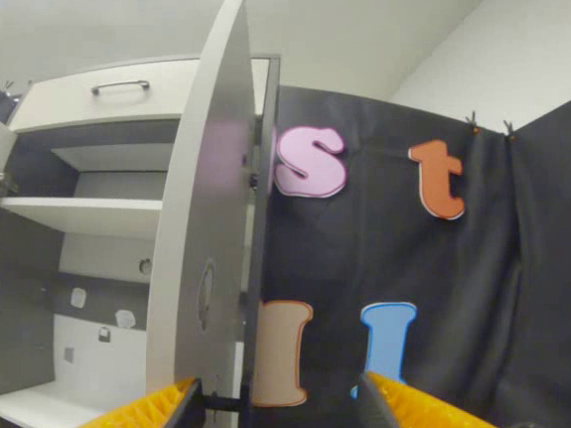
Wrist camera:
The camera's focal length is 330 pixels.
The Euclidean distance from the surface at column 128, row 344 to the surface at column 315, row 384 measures 18.7in.
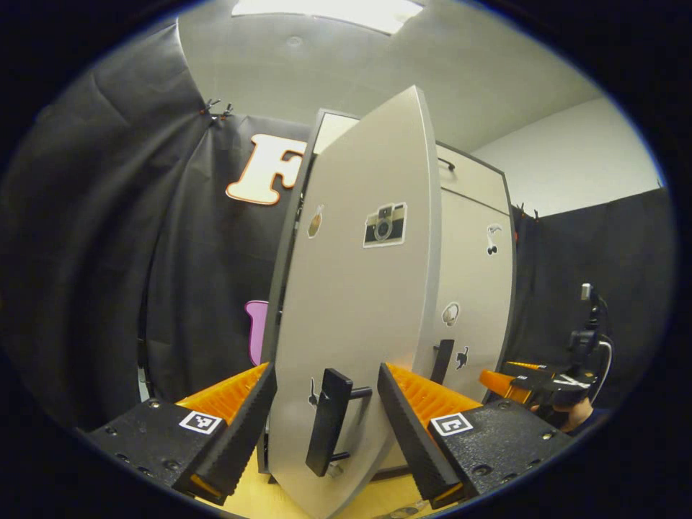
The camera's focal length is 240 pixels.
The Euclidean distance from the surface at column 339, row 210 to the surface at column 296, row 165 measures 19.2in.
